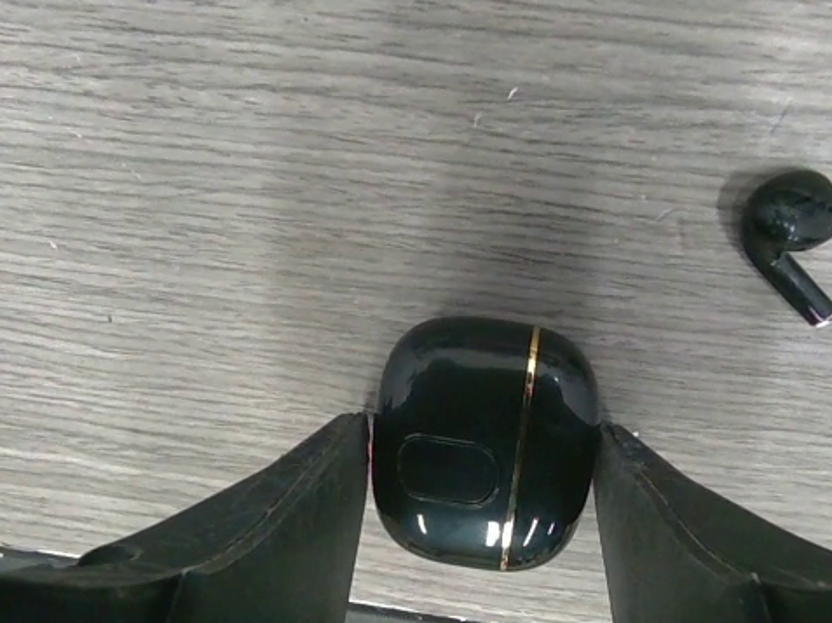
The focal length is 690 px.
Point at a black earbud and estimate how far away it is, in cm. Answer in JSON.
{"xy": [792, 213], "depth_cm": 12.2}
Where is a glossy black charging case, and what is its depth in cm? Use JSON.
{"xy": [485, 414], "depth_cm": 12.8}
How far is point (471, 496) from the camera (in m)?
0.131
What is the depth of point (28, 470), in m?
0.167
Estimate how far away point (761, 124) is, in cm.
12.7
